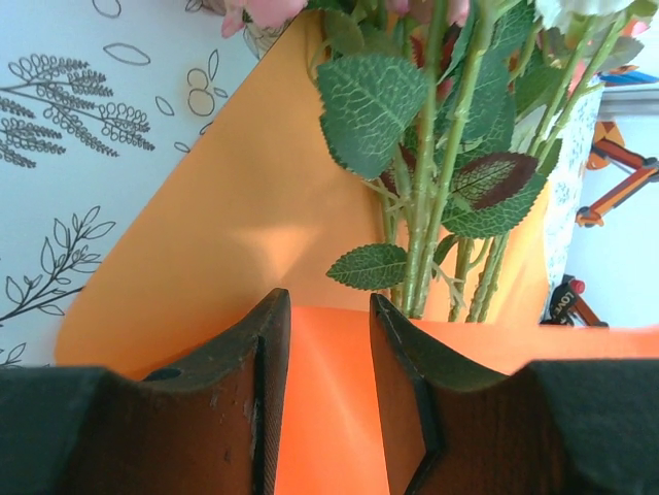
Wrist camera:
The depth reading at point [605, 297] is 0.691 m.
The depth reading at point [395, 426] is 0.088 m.
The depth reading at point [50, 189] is 0.096 m.
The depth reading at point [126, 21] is 0.101 m.
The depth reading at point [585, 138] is 0.587 m.
